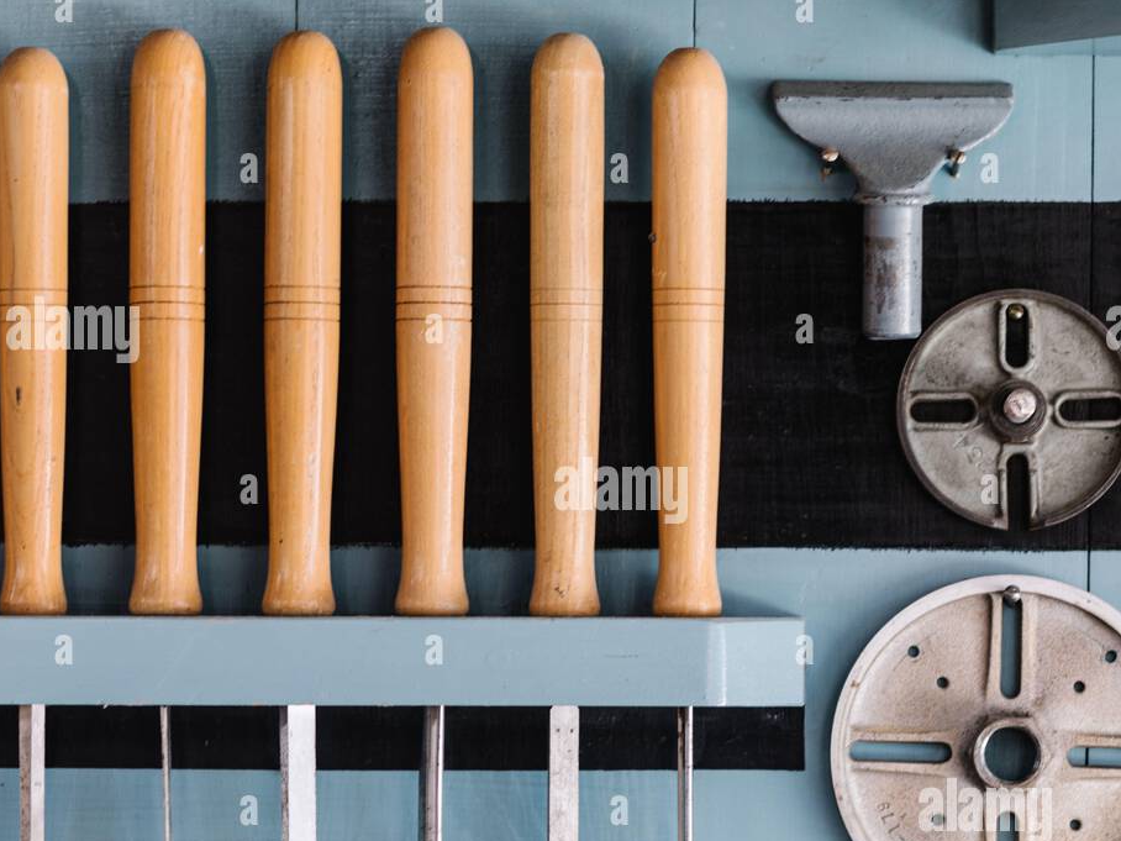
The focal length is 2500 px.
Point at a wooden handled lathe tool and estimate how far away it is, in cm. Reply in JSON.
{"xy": [298, 442], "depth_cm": 105.1}
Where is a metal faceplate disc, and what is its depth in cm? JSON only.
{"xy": [958, 755], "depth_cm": 109.6}
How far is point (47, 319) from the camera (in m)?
1.06
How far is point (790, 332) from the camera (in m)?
1.10
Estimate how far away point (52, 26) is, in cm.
109.6
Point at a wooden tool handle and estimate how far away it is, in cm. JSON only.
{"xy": [169, 310], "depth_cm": 105.1}
